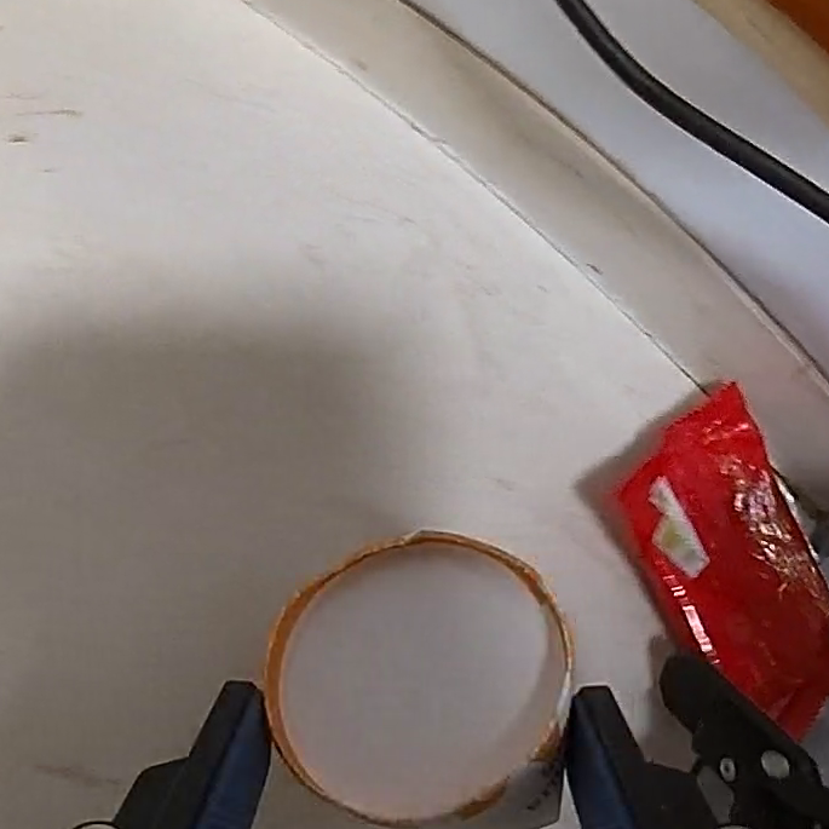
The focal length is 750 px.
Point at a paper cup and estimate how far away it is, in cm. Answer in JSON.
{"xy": [424, 671], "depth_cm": 11.0}
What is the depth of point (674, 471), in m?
0.171
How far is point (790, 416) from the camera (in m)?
0.199
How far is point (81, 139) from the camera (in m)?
0.167
